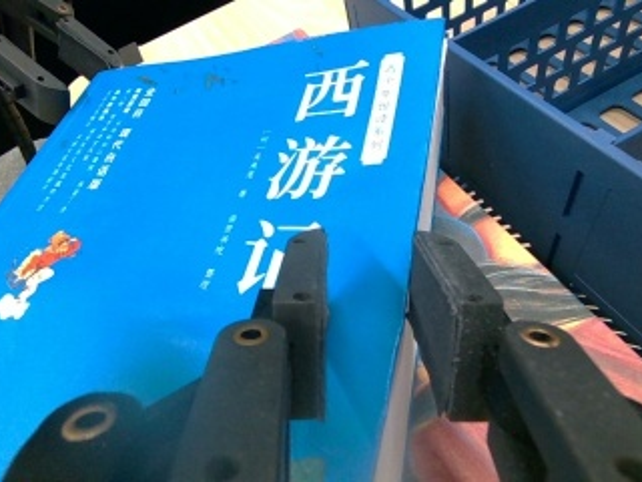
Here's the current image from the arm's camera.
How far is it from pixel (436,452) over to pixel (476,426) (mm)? 13 millimetres
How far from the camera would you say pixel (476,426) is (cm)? It's 11.5 centimetres away.
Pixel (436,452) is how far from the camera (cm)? It's about 11.4 centimetres away.
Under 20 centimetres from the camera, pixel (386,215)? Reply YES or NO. YES
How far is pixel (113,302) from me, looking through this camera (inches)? It's roughly 4.8 inches from the lens.
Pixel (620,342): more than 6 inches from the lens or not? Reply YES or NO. NO
